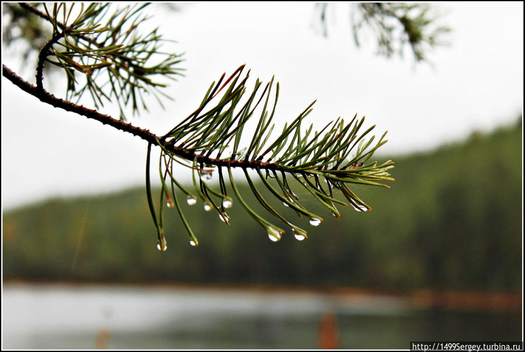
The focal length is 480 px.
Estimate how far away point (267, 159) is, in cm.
22.8
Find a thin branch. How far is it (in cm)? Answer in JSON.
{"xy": [130, 128], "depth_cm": 22.4}
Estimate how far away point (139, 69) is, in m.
0.279
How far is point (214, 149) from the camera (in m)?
0.226
